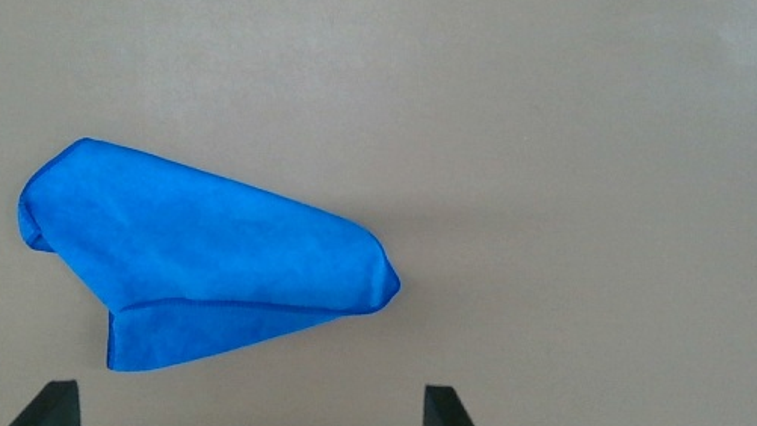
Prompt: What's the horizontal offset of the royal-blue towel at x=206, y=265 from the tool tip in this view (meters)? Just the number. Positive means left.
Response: 0.071

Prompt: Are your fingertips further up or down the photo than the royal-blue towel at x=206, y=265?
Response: down

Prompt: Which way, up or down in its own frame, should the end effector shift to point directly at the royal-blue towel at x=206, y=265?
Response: down

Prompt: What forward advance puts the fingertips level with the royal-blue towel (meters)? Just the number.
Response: 0.391

